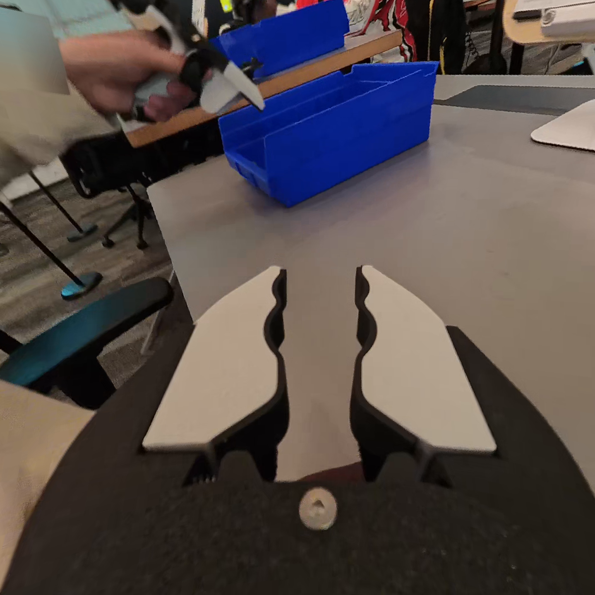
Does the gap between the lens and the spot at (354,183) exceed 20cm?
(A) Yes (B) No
A

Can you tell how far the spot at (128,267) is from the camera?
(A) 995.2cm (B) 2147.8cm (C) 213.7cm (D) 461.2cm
C

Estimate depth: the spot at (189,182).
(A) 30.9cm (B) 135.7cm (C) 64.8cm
C

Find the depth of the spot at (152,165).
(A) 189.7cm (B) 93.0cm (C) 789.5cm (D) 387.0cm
A

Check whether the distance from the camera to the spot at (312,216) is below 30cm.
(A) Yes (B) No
B

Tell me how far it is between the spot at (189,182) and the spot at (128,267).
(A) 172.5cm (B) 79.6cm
A

